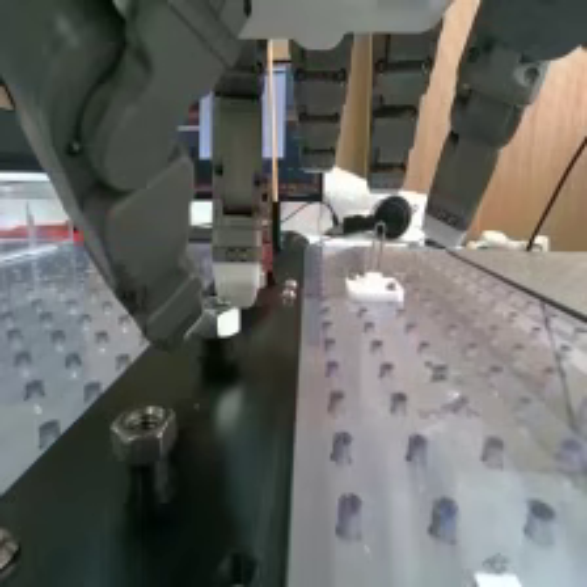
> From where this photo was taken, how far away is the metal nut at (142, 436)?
8 centimeters.
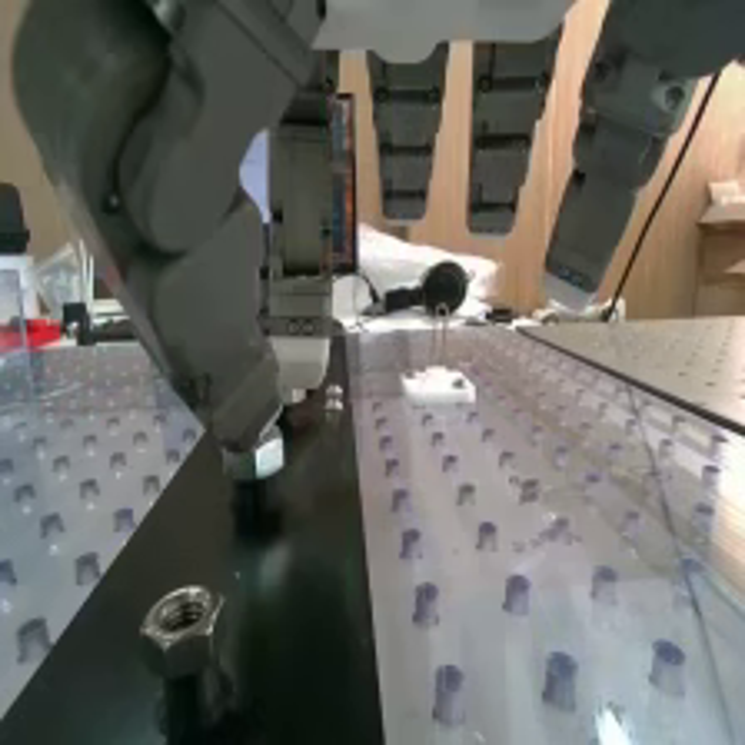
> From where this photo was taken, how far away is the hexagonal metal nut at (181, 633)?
8 centimeters.
